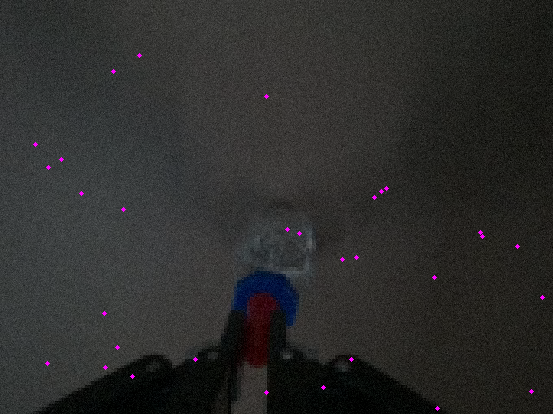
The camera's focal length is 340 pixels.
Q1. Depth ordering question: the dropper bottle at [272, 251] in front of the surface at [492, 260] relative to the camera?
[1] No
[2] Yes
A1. 2

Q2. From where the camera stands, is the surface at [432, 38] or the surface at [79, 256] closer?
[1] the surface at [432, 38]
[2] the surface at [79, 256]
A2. 1

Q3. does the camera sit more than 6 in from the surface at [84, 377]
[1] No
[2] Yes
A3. 2

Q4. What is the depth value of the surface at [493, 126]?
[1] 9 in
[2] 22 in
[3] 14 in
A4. 1

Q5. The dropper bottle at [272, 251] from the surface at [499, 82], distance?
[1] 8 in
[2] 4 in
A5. 1

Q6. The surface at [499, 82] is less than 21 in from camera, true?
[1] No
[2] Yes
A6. 2

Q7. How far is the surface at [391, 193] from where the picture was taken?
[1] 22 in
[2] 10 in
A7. 2

